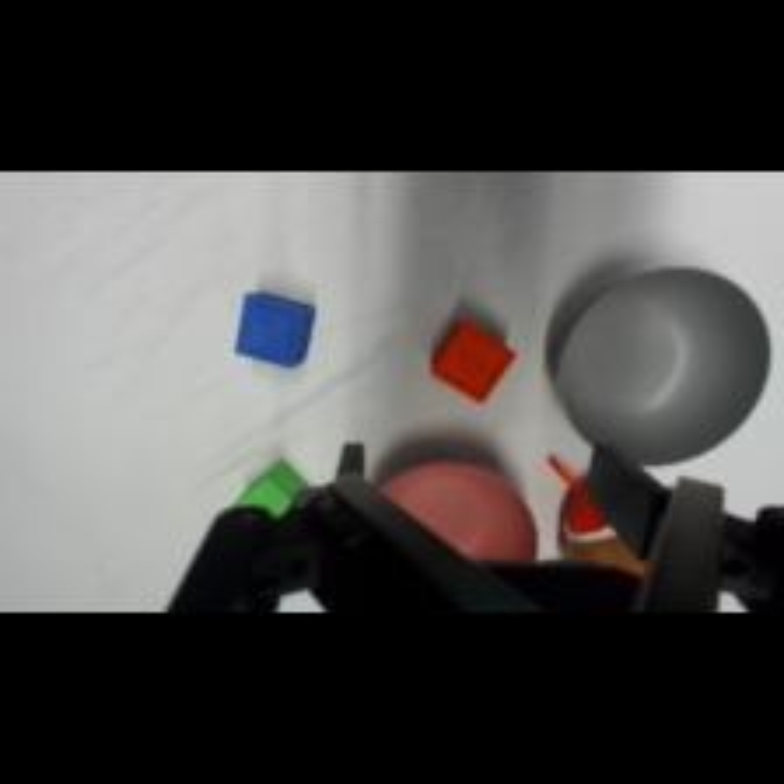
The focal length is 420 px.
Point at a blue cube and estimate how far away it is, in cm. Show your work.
Pixel: (274, 330)
Endpoints: (243, 322), (308, 338)
Span in pixels = √((308 - 243)² + (338 - 322)²) = 67 px
Real span ≈ 5.9 cm
Distance = focal length × real span / span in pixels = 420 × 5.9 / 67 = 37.0 cm
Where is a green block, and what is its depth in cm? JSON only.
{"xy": [274, 491], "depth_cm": 42.3}
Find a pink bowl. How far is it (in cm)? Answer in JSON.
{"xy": [474, 509], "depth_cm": 46.4}
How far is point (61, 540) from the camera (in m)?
0.50
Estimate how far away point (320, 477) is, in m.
0.47
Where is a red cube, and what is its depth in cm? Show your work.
Pixel: (470, 362)
Endpoints: (444, 345), (498, 378)
Span in pixels = √((498 - 444)² + (378 - 345)²) = 63 px
Real span ≈ 5.8 cm
Distance = focal length × real span / span in pixels = 420 × 5.8 / 63 = 38.7 cm
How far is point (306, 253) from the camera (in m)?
0.41
